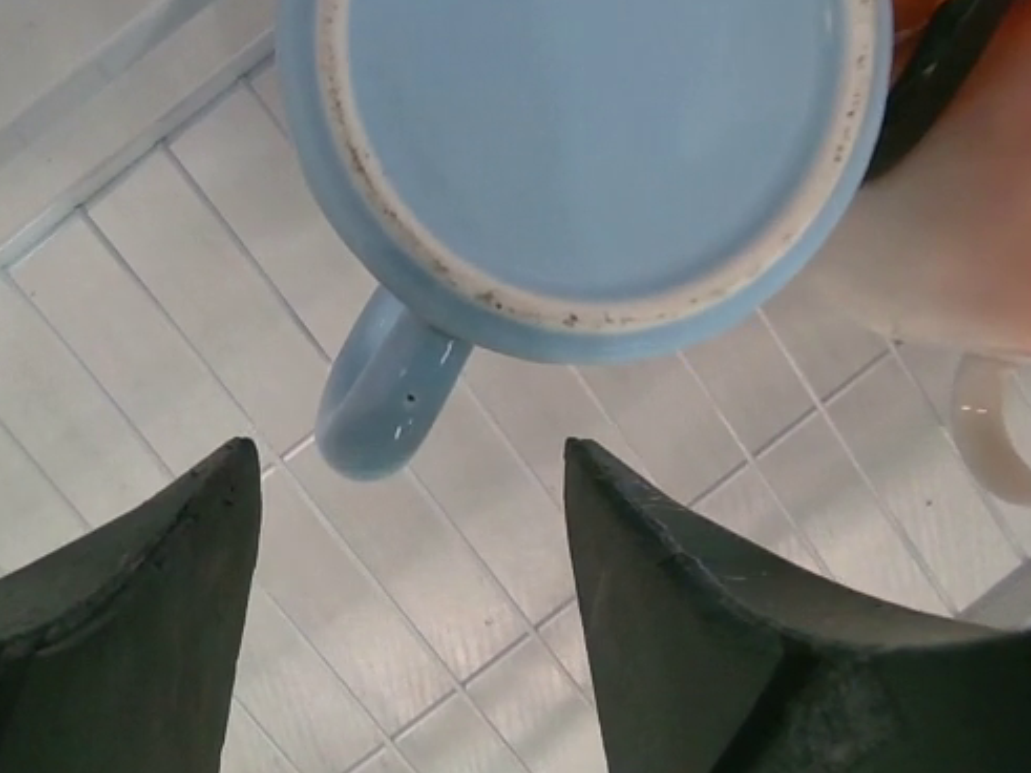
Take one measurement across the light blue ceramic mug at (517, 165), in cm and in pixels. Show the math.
True span ≈ 9.4 cm
Endpoints: (301, 165), (866, 165)
Span in the image = 866 − 301 = 565 px
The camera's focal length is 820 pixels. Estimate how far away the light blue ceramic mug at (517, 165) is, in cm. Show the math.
Depth = focal length × true span ÷ span in the image = 820 × 9.4 ÷ 565 = 13.6 cm
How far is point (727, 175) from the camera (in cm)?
13.2
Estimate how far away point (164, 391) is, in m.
0.257
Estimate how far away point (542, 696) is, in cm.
28.3
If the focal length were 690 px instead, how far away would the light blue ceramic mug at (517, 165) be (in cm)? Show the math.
Depth = focal length × true span ÷ span in the image = 690 × 9.4 ÷ 565 = 11.5 cm
